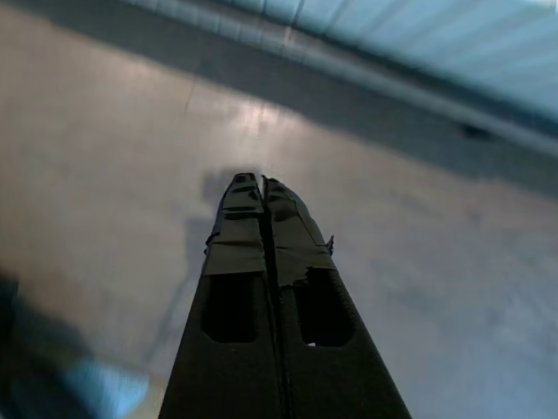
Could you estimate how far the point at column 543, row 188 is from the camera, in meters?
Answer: 0.639 m
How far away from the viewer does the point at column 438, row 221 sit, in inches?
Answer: 24.8 in
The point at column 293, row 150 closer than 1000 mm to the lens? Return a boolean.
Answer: true
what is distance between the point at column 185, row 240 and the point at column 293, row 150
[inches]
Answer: 6.9 in
